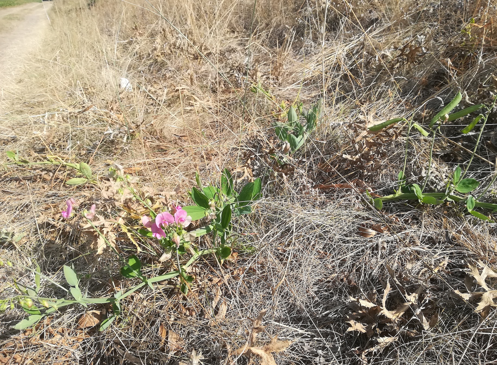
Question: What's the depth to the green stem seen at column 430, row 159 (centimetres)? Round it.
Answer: Roughly 57 cm.

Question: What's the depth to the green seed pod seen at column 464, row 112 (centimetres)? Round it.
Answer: Roughly 58 cm.

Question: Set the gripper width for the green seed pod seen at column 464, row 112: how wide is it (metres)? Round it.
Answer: Roughly 0.01 m.

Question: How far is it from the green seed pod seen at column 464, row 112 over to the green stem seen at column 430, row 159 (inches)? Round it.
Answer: Roughly 4 in.

